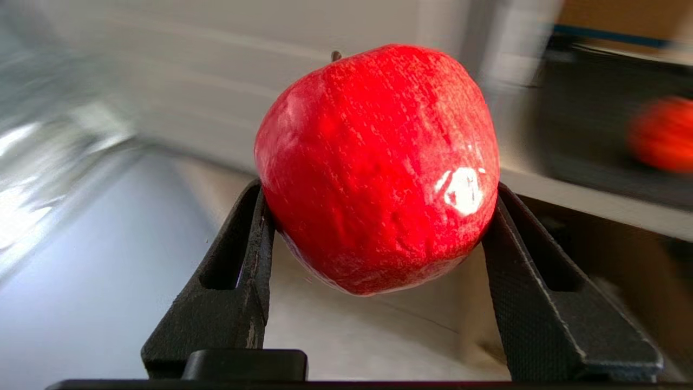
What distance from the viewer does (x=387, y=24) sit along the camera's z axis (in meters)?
0.265

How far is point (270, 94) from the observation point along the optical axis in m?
0.374

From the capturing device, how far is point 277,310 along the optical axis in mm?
1233

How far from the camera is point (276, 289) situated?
1287 millimetres
